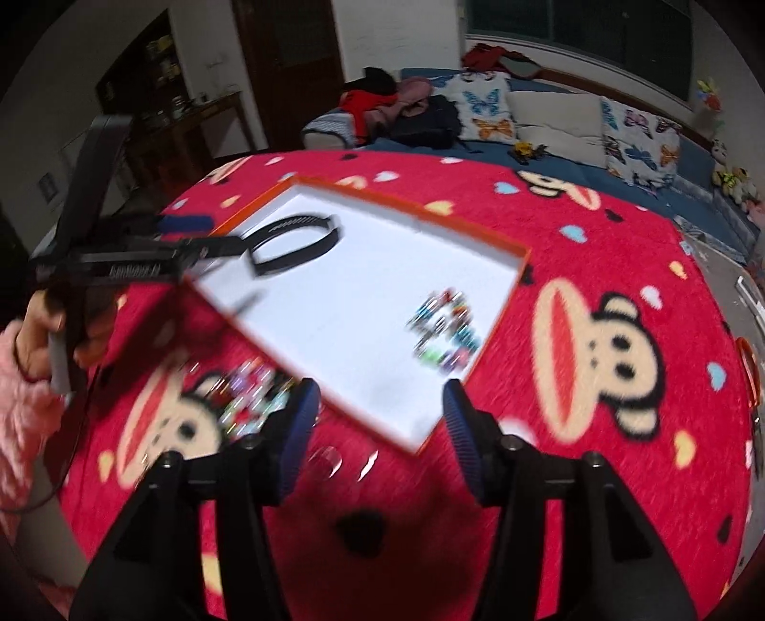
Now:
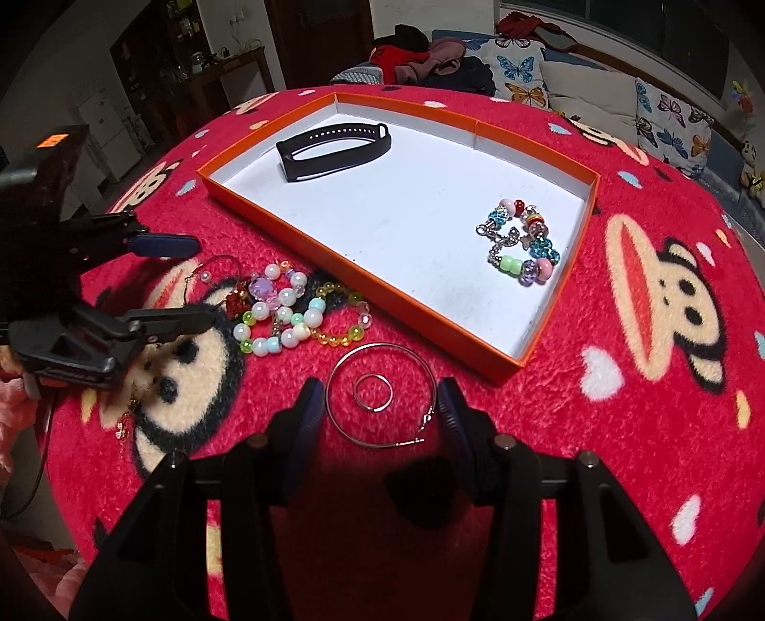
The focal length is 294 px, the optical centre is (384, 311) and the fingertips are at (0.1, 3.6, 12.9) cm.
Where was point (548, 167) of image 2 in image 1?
[483, 245]
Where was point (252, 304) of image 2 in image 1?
[232, 397]
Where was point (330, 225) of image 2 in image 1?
[288, 325]
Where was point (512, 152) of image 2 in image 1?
[450, 233]
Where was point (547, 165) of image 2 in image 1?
[482, 243]
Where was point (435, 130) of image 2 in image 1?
[383, 214]
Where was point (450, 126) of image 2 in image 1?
[395, 211]
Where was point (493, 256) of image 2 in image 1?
[417, 351]
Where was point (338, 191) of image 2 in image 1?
[295, 290]
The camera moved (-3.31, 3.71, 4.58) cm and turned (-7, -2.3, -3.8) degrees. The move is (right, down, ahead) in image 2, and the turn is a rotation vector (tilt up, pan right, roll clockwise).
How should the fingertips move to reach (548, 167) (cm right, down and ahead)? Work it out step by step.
Same point in image 1: (483, 245)
Lens distortion: too large to triangulate
Estimated depth ≈ 19.7 cm
Right of the camera ≈ 13.8 cm
Down from the camera ≈ -12.2 cm
Offset = (right, down, depth) − fingertips = (13.8, -12.2, 19.7) − (0.1, 3.6, 12.9) = (13.7, -15.8, 6.8) cm
Would closing now pinch that exact spot? no
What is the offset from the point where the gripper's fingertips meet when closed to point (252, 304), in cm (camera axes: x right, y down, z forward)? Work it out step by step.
Same point in image 1: (232, 397)
Lens distortion: too large to triangulate
Estimated depth ≈ 15.4 cm
Right of the camera ≈ -7.5 cm
Down from the camera ≈ -0.4 cm
Offset = (right, down, depth) − fingertips = (-7.5, -0.4, 15.4) − (0.1, 3.6, 12.9) = (-7.6, -4.0, 2.5) cm
Would closing now pinch that exact spot? no
